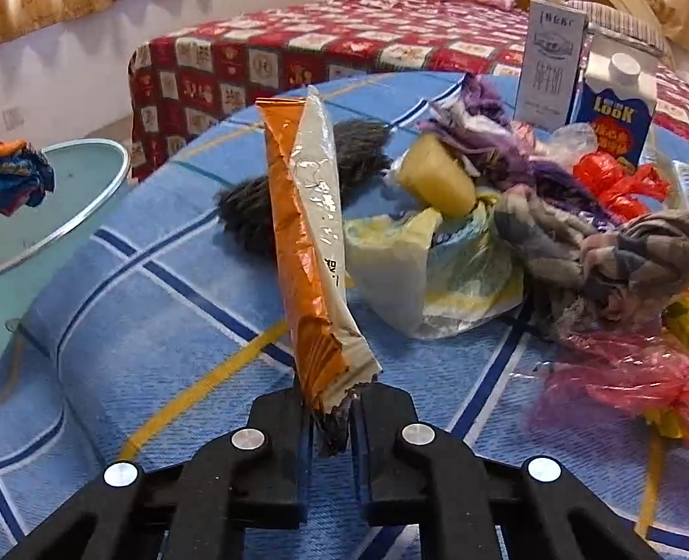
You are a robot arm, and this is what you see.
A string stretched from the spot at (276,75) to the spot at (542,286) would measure 0.755 m.
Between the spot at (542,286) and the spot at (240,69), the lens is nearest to the spot at (542,286).
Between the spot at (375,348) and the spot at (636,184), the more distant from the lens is the spot at (636,184).
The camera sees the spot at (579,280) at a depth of 0.147 m.
